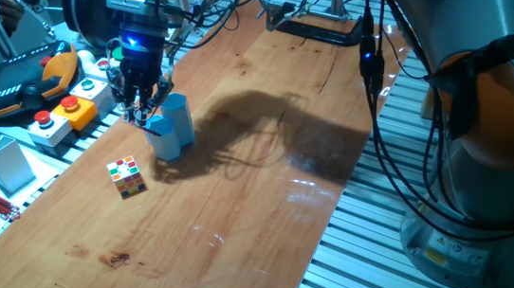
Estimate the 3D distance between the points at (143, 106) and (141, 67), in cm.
7.3
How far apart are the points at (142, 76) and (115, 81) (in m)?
0.067
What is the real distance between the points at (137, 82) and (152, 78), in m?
0.033
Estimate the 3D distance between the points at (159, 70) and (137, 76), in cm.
4.4
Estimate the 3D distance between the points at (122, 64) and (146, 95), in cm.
7.3
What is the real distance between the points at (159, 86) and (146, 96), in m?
0.038
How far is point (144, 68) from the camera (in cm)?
82.5
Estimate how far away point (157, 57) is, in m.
0.817
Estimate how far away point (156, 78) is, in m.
0.825
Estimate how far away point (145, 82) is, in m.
0.830
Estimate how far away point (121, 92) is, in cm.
87.1
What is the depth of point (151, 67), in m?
0.821
